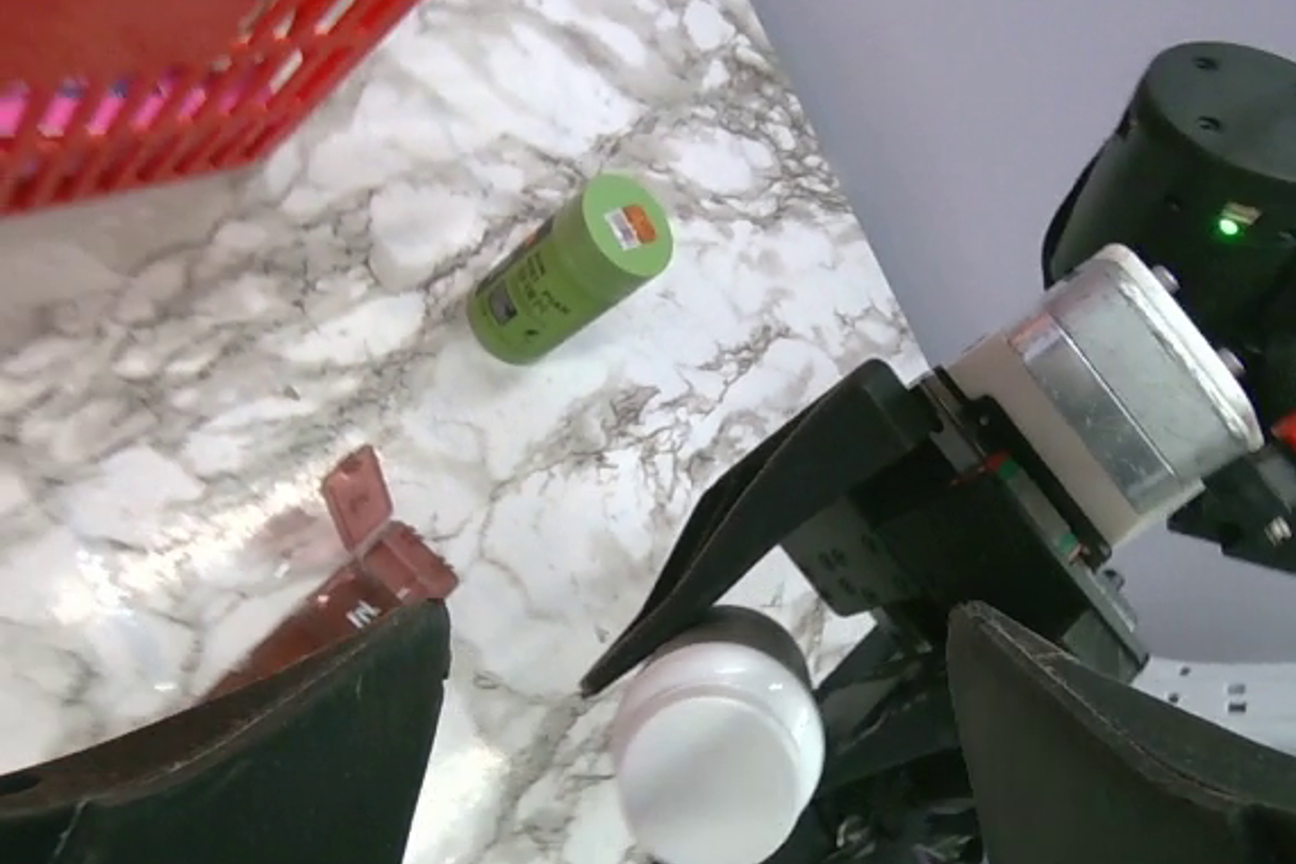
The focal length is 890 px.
The width across the small green cylinder works out to 4.7 centimeters.
The distance from the camera to the small green cylinder is 37.8 centimeters.
